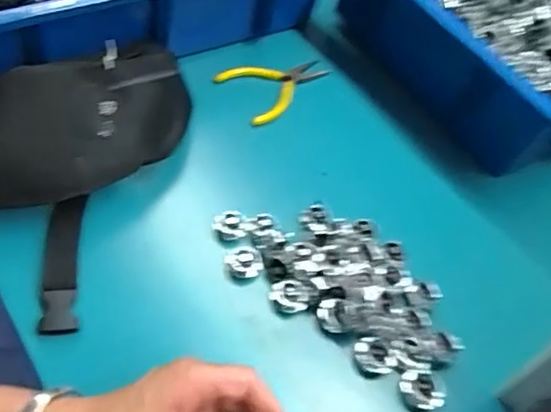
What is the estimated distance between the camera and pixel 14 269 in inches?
16.91

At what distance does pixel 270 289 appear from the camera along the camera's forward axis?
47.1cm

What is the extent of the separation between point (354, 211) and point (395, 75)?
0.188 m

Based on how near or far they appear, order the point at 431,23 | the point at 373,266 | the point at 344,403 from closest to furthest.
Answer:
the point at 344,403
the point at 373,266
the point at 431,23

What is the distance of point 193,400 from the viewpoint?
35.6cm

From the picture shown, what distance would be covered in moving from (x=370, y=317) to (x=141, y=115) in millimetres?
245

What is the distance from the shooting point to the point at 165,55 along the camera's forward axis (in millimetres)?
529

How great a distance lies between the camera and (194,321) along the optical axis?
456mm

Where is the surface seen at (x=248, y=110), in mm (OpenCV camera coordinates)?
(-28, -97, 583)

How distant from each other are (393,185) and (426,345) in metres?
0.155

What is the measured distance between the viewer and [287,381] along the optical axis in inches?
17.63

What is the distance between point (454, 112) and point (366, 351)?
0.268 metres

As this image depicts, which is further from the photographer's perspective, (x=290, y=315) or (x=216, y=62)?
(x=216, y=62)

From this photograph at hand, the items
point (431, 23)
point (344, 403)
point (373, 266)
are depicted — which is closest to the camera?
point (344, 403)

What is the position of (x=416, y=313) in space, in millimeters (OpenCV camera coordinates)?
(107, 82, 477)

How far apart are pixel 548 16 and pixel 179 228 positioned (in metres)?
0.456

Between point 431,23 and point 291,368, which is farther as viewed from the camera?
point 431,23

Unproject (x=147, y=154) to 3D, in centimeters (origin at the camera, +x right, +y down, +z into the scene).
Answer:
(-10.8, -4.3, 47.5)

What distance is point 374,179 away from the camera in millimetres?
560

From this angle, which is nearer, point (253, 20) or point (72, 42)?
point (72, 42)

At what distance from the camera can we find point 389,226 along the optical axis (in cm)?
54.5

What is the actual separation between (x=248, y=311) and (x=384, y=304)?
10.6 centimetres

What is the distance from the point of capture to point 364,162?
572 millimetres
